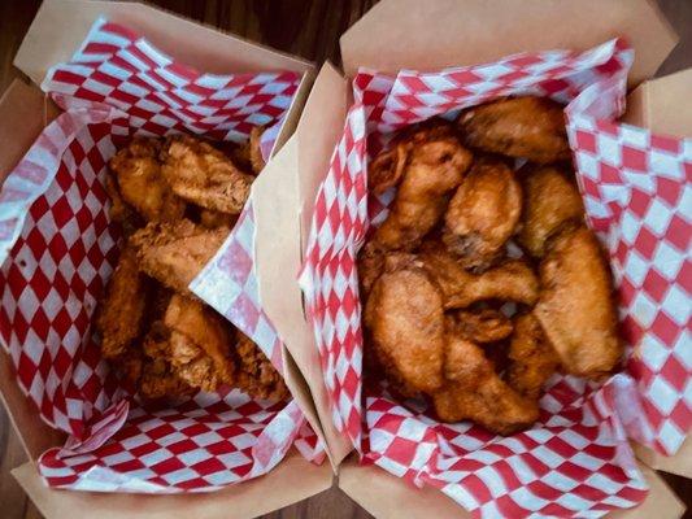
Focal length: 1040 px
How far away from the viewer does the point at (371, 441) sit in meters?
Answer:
0.587m
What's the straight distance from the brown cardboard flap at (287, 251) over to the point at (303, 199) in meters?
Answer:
0.030m
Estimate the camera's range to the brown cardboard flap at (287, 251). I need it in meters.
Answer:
0.524m
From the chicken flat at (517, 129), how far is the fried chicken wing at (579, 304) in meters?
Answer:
0.105m
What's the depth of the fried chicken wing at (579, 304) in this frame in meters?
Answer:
0.579m
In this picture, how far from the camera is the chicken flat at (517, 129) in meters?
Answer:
0.593m
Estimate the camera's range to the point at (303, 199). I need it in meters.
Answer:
0.536m
